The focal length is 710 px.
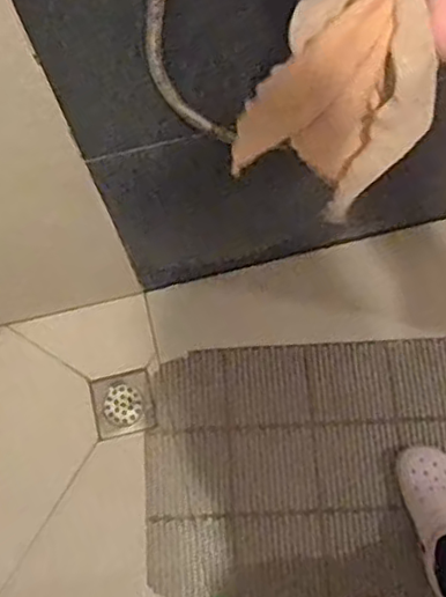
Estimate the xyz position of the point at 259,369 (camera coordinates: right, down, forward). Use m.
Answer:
(0.064, 0.124, 1.279)

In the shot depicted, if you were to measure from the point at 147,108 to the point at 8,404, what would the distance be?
0.746 m

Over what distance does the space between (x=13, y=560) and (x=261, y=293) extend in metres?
0.597

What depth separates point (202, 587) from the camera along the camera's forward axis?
119.4cm

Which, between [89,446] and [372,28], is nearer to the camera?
[372,28]

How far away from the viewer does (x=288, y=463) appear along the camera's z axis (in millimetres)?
1252

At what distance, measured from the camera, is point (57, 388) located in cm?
125.2

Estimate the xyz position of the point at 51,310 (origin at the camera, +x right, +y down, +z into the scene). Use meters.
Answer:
(-0.293, 0.019, 1.217)

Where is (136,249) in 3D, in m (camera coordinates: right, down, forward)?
(-0.138, -0.079, 1.133)

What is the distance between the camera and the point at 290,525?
122.8 centimetres

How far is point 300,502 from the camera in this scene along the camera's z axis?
123.8 cm

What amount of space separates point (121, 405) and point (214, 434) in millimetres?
168

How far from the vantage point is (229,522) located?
122.7 cm

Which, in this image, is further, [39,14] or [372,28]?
[39,14]

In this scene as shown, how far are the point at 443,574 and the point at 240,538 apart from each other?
31.8cm

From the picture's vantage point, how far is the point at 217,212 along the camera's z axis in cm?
114.7

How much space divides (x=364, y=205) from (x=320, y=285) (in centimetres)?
16.5

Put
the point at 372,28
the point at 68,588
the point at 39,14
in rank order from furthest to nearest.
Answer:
the point at 68,588 → the point at 39,14 → the point at 372,28

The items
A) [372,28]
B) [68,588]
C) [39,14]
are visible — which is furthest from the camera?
[68,588]

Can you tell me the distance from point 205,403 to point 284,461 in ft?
0.548

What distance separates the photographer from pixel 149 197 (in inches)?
43.01

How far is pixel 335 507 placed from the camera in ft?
4.047

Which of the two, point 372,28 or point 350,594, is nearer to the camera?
point 372,28
